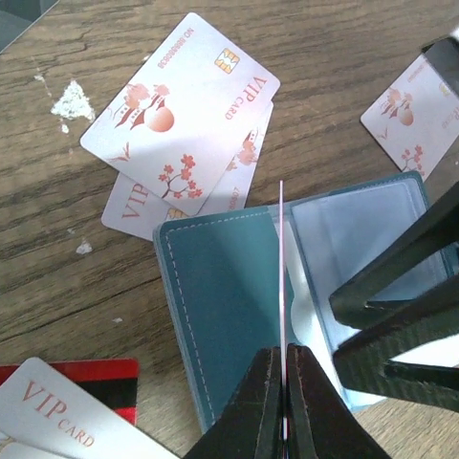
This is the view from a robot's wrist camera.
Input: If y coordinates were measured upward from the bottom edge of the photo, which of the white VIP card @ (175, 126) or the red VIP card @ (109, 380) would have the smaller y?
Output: the red VIP card
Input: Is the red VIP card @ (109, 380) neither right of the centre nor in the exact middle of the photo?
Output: yes
